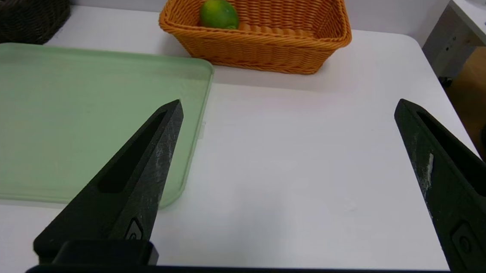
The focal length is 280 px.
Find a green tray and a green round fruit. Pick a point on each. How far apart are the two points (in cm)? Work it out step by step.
Green tray: pixel (52, 114), depth ≈ 39.2 cm
Green round fruit: pixel (219, 13), depth ≈ 47.1 cm
Difference across the image ≈ 28.5 cm
Depth difference = 47.1 − 39.2 = 7.9 cm
Distance = √(difference across the image² + depth difference²) = √(28.5² + 7.9²) = 29.6 cm
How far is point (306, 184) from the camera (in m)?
0.350
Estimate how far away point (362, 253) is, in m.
0.300
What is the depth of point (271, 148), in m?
0.382
